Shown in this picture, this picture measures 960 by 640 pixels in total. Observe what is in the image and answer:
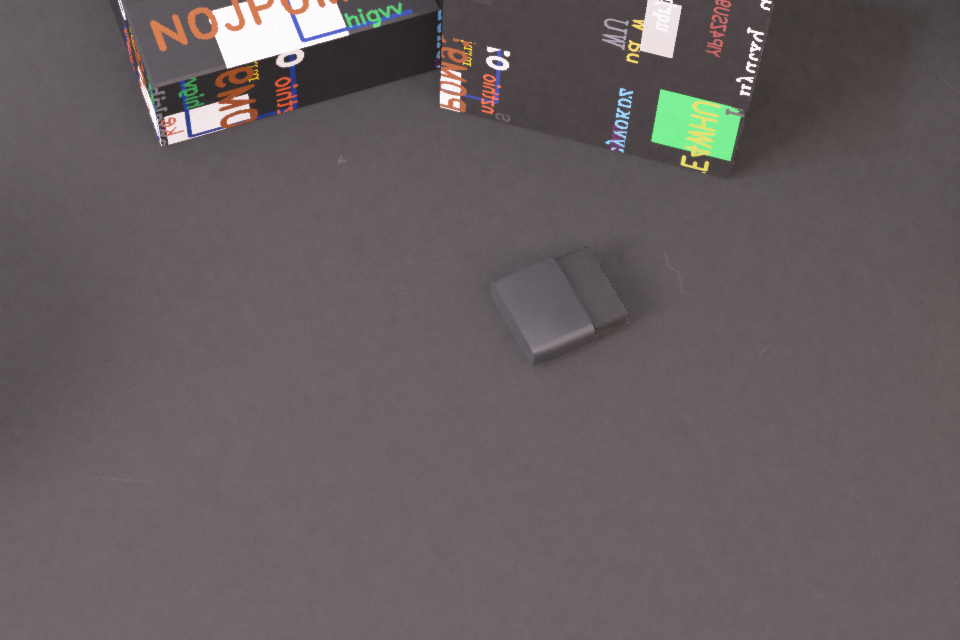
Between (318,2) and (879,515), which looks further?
(318,2)

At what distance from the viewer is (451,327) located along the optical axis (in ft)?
2.044

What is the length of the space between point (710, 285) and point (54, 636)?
0.203m

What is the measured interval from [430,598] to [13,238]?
0.519 feet

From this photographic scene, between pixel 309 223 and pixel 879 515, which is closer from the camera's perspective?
pixel 879 515

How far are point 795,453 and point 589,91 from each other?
0.379ft

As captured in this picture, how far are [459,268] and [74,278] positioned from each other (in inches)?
4.19

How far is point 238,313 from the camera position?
24.53 inches

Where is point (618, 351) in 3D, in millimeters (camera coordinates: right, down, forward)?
(38, 9, 621)

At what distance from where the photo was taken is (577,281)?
2.044 feet

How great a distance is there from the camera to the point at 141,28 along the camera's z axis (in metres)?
0.632

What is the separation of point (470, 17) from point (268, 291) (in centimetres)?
9.4

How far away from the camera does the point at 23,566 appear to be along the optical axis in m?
0.584

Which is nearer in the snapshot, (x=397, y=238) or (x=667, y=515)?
(x=667, y=515)

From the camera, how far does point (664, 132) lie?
2.094ft

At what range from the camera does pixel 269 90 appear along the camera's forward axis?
25.33 inches

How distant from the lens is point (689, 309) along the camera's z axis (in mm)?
628

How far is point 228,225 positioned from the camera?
0.637 metres

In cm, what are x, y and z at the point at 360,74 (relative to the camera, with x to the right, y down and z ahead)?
(-3.4, -7.1, 65.3)

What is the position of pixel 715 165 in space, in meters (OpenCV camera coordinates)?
(0.067, -0.044, 0.645)

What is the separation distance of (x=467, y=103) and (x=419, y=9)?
0.032 m
